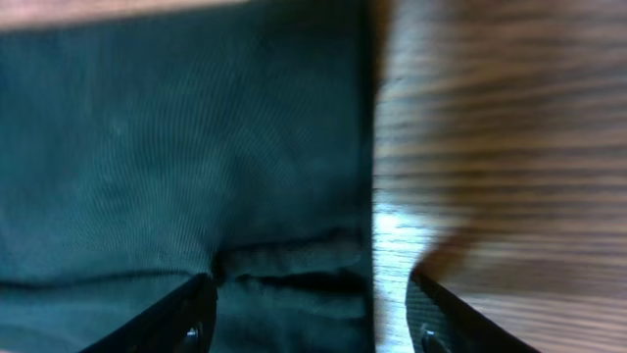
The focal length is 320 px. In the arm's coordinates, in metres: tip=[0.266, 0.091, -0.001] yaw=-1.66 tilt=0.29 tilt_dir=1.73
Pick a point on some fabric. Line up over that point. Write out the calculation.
Fabric: at (186, 122)
Where the gripper would land: (315, 278)
Error right in the picture ≈ -0.038 m
Error up in the picture ≈ 0.047 m
Picture right, in the arm's axes = (cos(yaw), sin(yaw)) = (cos(-1.66), sin(-1.66)) = (-0.089, -0.996)
Picture up, in the arm's axes = (-sin(yaw), cos(yaw)) = (0.996, -0.089)
Move = error right × picture right + error up × picture up = -0.038 × (-0.089, -0.996) + 0.047 × (0.996, -0.089) = (0.050, 0.034) m
Target = tip + move = (0.266, 0.091) + (0.050, 0.034) = (0.316, 0.125) m
Distance to move = √(0.050² + 0.034²) = 0.060 m
Lined up to begin with (within 0.02 m)? 0.060 ≥ 0.02, so no
